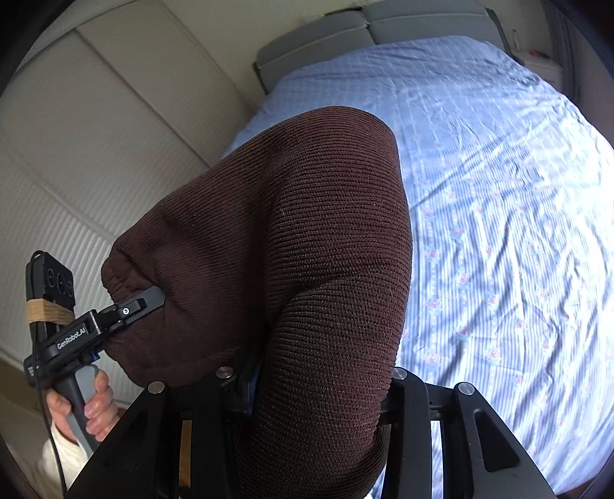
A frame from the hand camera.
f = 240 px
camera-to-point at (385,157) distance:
3.2 inches
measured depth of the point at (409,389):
2.5 inches
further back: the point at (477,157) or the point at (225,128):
the point at (225,128)
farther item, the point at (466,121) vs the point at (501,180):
the point at (466,121)
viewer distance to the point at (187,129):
56.8 inches
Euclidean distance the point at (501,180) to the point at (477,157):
3.1 inches
